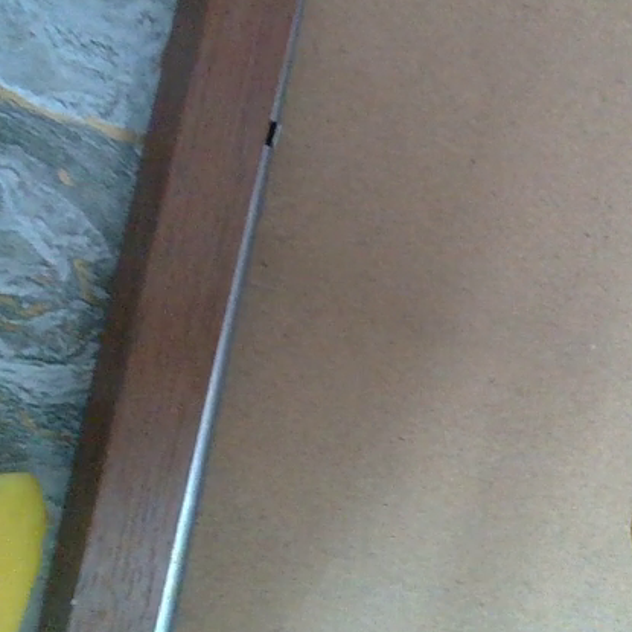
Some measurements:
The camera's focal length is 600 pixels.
To face the board at [504, 267] head-on, the hand should translate 45mm to the right and 7mm up.
The along-axis distance from the fingertips to the board at [504, 267] works out to 79mm.
